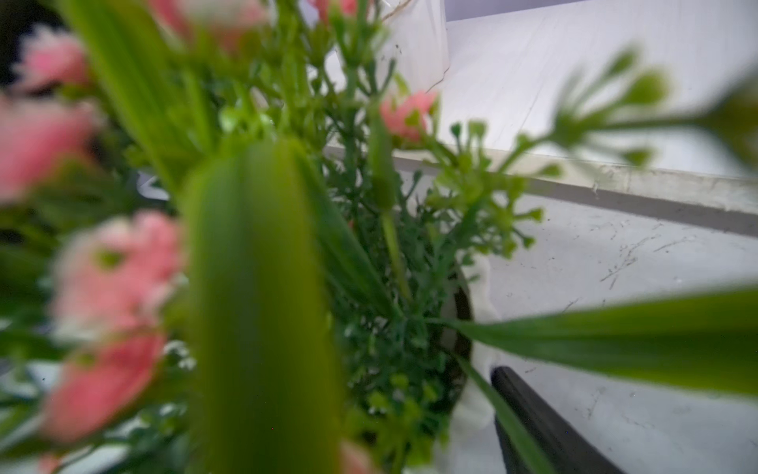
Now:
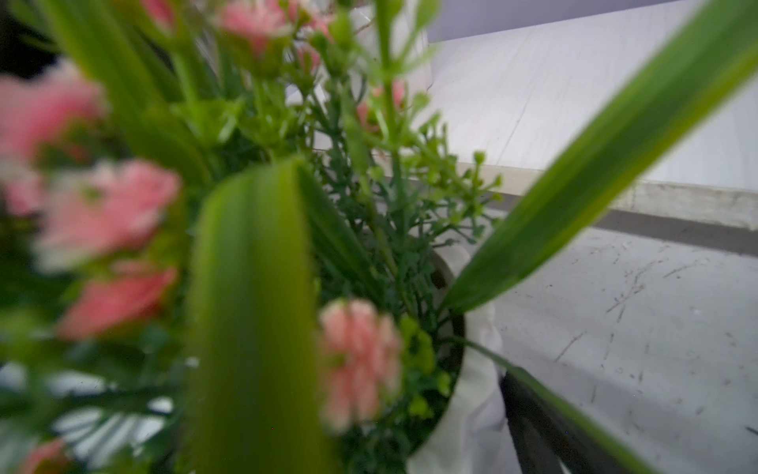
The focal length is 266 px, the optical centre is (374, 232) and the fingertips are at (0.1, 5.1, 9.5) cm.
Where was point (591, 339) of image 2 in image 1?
[586, 304]
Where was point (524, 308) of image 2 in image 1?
[528, 278]
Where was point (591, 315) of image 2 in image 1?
[587, 283]
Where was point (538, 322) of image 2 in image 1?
[540, 290]
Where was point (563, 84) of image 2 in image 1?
[576, 71]
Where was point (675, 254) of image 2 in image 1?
[667, 231]
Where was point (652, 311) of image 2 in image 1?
[640, 280]
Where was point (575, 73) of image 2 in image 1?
[587, 60]
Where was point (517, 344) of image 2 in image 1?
[521, 307]
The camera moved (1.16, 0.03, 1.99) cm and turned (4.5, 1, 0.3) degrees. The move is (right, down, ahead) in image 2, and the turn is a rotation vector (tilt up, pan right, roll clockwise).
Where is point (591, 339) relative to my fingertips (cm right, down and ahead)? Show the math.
Match in image 1: (586, 304)
Lens distortion: small
With the camera's turn undone = (586, 304) rotated by (-4.5, -1, -0.3) degrees = (584, 325)
Shift in y = 325 - 339 = -14 px
Pixels from centre = 325 - 232 = 93 px
Depth = (focal length * move down - pixels from centre * move ahead) / shift = (266 * 0.03 - 93 * 1.99) / (-14) = (7.98 - 185.07) / (-14) = -177.09 / (-14) = 12.6 cm
Right of the camera: about 10.3 cm
Down from the camera: about 4.8 cm
From the fingertips = (right, down, depth) - fingertips = (10.3, 4.8, 12.6) - (0.1, 5.1, 9.5) = (10.2, -0.3, 3.1) cm
Would closing now pinch that exact spot? no
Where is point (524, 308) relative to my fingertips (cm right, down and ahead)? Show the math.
Match in image 1: (528, 278)
Lens distortion: small, but non-square pixels can throw off triangulation
Depth by eye: about 14.7 cm
Right of the camera: about 8.3 cm
Down from the camera: about 3.9 cm
From the fingertips = (right, down, depth) - fingertips = (8.3, 3.9, 14.7) - (0.1, 5.1, 9.5) = (8.2, -1.2, 5.2) cm
Would closing now pinch that exact spot? no
